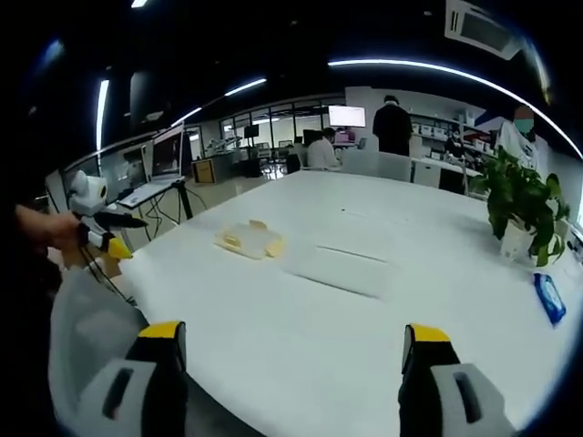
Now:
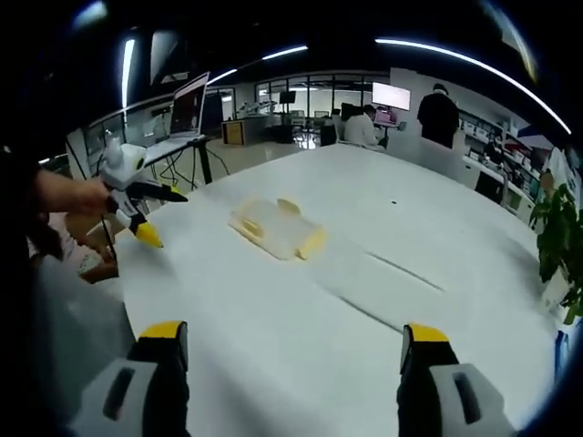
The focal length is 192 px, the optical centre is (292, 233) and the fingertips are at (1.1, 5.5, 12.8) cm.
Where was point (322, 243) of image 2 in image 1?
[285, 245]
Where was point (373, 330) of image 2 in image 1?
[333, 295]
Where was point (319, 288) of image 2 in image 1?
[285, 273]
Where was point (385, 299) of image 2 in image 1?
[339, 273]
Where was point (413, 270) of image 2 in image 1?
[362, 253]
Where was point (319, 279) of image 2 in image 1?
[285, 268]
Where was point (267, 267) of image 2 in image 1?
[244, 267]
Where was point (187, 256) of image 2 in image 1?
[178, 272]
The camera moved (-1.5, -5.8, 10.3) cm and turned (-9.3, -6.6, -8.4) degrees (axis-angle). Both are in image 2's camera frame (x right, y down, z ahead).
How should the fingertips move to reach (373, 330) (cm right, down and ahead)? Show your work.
Same point in image 1: (333, 295)
Lens distortion: too large to triangulate
Estimated depth ≈ 19.6 cm
Right of the camera ≈ 9.8 cm
Down from the camera ≈ 11.8 cm
From the fingertips = (right, down, depth) - fingertips = (9.8, 11.8, 19.6) - (1.1, 5.5, 12.8) = (8.7, 6.3, 6.8) cm
If I closed now, would that point be between the fingertips? no
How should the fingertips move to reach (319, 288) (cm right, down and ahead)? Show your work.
Same point in image 1: (285, 273)
Lens distortion: small
With the camera's turn undone = (285, 273) rotated by (9.3, 6.6, 8.4) degrees = (304, 242)
Parallax in y = 242 - 288 = -46 px
Pixels from centre = 242 - 233 = 9 px
Depth = (focal length × move down - pixels from centre × move ahead) / parallax = (192 × (-5.8) - 9 × 10.3) / (-46) = (-1113.6 - 92.7) / (-46) = -1206.3 / (-46) = 26.2 cm
Right of the camera ≈ 3.7 cm
Down from the camera ≈ 7.7 cm
From the fingertips = (right, down, depth) - fingertips = (3.7, 7.7, 26.2) - (1.1, 5.5, 12.8) = (2.6, 2.2, 13.4) cm
If I closed now, would that point be between the fingertips? no
